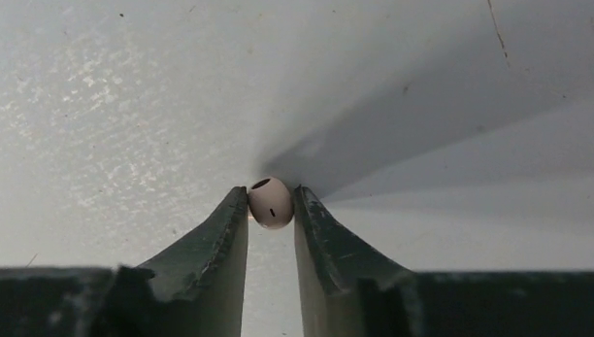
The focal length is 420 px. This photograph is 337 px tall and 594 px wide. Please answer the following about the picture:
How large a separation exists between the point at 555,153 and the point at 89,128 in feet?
0.52

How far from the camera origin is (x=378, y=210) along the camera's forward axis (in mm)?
147

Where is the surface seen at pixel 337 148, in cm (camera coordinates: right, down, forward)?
(1.3, -0.7, 13.6)

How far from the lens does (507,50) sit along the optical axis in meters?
0.11

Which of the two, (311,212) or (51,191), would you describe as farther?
(51,191)

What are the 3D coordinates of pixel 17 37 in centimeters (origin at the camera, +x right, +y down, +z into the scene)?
(-10.0, -4.7, 14.0)

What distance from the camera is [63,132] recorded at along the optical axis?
0.533 feet

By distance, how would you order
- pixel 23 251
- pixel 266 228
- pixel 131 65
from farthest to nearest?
pixel 23 251 > pixel 266 228 > pixel 131 65

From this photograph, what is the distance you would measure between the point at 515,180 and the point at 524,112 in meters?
0.02

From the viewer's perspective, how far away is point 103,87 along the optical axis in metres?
0.14

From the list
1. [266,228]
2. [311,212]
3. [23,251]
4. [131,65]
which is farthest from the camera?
[23,251]

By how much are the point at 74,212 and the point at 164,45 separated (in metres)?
0.11

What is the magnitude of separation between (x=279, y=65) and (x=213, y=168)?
1.99 inches

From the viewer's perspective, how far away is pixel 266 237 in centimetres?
16.9

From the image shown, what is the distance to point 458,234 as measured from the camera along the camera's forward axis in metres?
0.14

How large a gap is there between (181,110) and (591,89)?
0.392ft

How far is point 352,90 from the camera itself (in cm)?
12.3

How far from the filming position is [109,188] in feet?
0.57

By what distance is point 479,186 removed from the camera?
13.2 centimetres

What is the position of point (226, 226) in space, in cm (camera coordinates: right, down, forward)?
(-1.7, 1.4, 10.1)

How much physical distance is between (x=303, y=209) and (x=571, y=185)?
78mm
